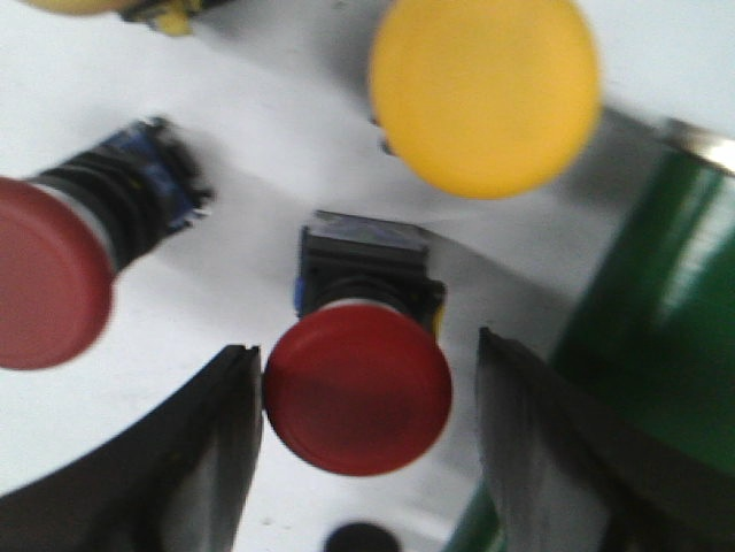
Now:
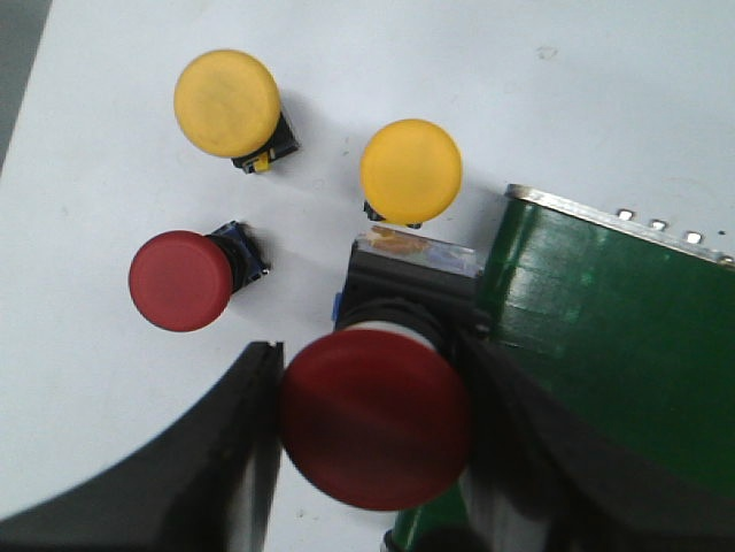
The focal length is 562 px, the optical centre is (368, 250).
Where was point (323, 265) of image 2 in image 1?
[301, 198]
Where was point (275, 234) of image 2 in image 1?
[218, 140]
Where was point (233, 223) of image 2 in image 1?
[141, 126]
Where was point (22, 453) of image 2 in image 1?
out of view
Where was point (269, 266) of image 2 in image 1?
[210, 195]
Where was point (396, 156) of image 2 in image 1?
[463, 51]
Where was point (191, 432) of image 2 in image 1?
on the gripper
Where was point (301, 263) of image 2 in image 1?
[262, 193]
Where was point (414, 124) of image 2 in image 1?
out of view
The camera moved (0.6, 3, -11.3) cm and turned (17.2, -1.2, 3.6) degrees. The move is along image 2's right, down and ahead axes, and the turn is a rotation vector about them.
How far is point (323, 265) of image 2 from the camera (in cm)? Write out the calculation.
Same point in image 1: (301, 198)
Lens distortion: small
Without the rotation = (301, 198) rotated by (-17.2, 1.2, -3.6) degrees = (314, 372)
Parallax in y = 372 − 265 = 107 px
Pixels from centre = 372 − 250 = 122 px
Depth = (focal length × move down − pixels from centre × move ahead) / parallax = (562 × 3 − 122 × (-11.3)) / 107 = (1686 − (-1378.6)) / 107 = 3064.6 / 107 = 28.6 cm
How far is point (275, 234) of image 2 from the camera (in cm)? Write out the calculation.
Same point in image 1: (218, 140)
Lens distortion: small
Without the rotation = (218, 140) rotated by (-17.2, 1.2, -3.6) degrees = (231, 319)
Parallax in y = 319 − 234 = 85 px
Pixels from centre = 319 − 250 = 69 px
Depth = (focal length × move down − pixels from centre × move ahead) / parallax = (562 × 3 − 69 × (-11.3)) / 85 = (1686 − (-779.7)) / 85 = 2465.7 / 85 = 29.0 cm
